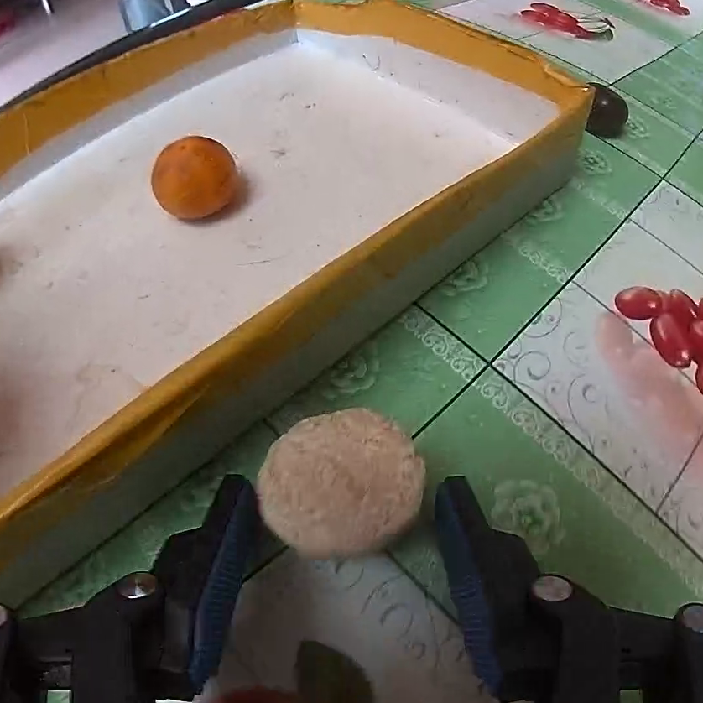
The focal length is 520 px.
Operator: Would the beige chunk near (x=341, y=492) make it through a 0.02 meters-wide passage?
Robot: Nope.
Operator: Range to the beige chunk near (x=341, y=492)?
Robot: Around 4.1 inches.
